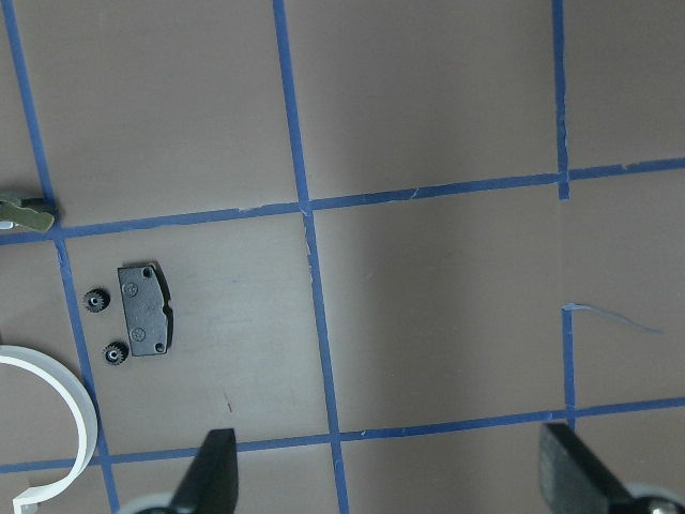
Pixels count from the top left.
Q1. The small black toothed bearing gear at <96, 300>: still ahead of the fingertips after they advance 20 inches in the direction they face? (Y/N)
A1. N

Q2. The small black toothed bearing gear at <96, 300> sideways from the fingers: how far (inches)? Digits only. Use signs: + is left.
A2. 10.1

